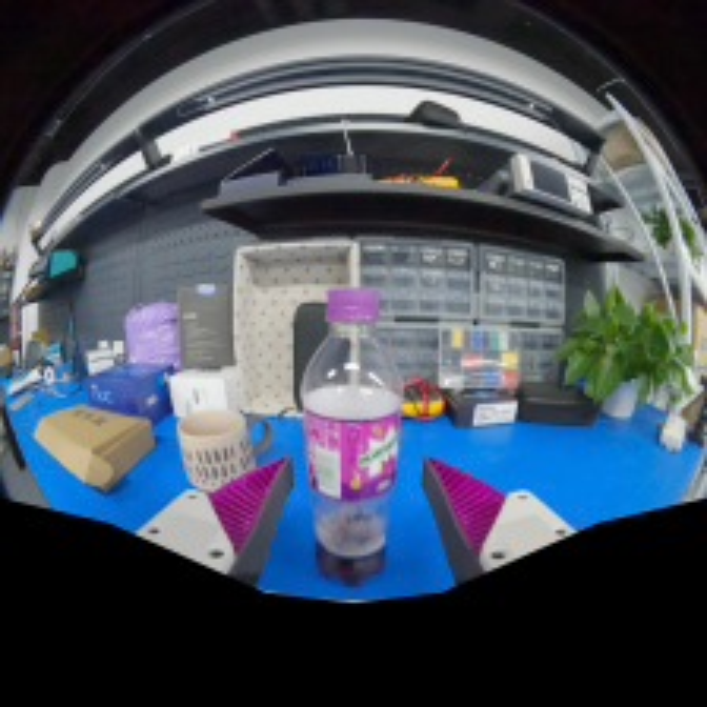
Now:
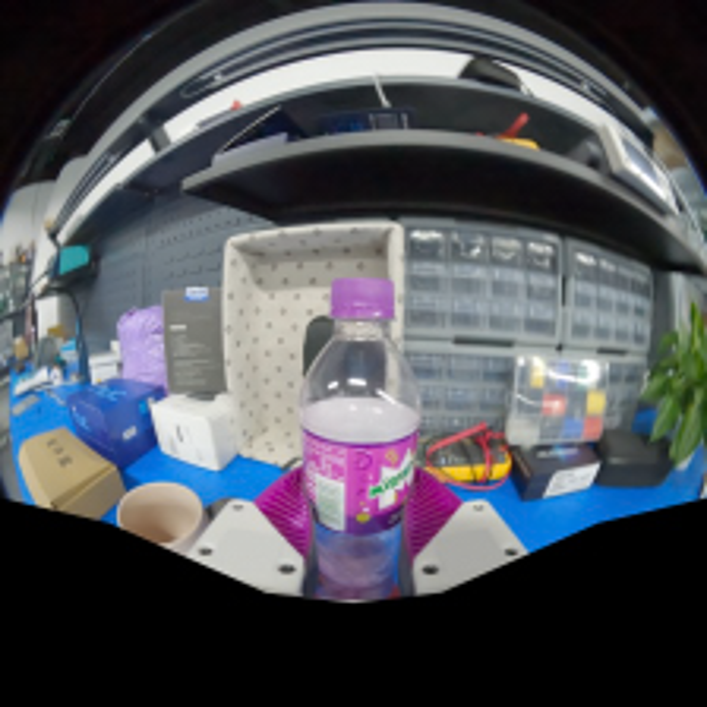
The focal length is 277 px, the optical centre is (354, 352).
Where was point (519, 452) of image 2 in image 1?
[449, 395]
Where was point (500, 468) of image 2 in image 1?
[435, 405]
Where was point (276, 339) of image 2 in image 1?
[268, 323]
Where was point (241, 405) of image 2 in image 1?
[244, 372]
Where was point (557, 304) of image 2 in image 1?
[470, 291]
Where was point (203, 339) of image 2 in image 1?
[211, 325]
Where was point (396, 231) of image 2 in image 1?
[354, 247]
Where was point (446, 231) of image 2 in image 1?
[388, 245]
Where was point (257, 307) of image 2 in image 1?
[254, 300]
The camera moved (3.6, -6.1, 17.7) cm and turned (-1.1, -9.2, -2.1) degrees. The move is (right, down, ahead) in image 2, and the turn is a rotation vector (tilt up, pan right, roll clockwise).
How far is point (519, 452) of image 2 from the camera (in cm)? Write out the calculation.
In image 1: (449, 395)
Lens distortion: too large to triangulate
Depth by eye ~ 33.5 cm
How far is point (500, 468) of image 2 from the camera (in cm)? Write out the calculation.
In image 1: (435, 405)
Lens distortion: too large to triangulate
Depth by eye ~ 32.4 cm
